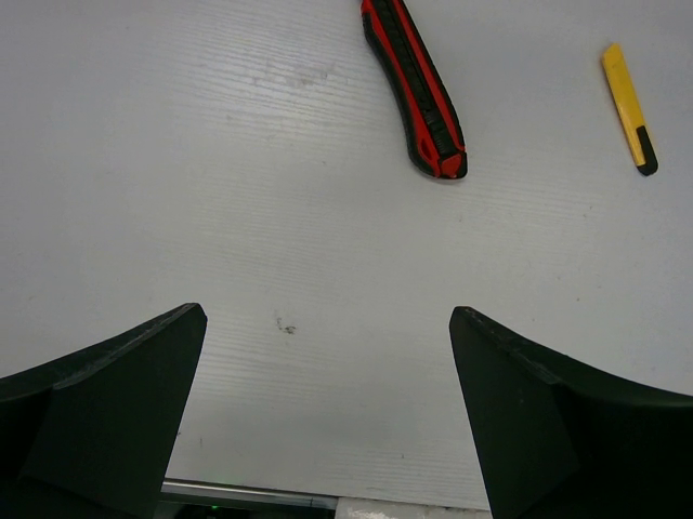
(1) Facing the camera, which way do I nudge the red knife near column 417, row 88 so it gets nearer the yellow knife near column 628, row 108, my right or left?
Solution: Left
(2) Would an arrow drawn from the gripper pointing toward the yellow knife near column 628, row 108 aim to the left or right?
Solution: Right
